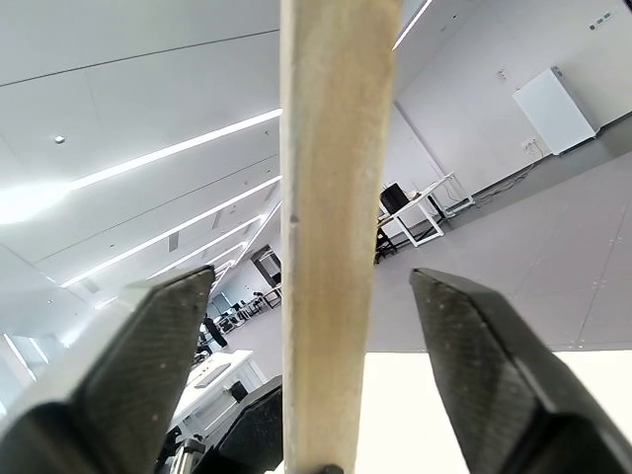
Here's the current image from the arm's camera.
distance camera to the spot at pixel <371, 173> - 6.5 centimetres
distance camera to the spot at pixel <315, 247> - 6.9 centimetres
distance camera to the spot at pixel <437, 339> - 8.3 centimetres
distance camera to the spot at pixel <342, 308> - 7.5 centimetres
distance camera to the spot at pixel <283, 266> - 7.2 centimetres
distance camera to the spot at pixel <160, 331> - 6.6 centimetres
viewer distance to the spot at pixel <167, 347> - 6.9 centimetres
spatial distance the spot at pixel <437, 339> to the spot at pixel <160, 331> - 7.0 centimetres
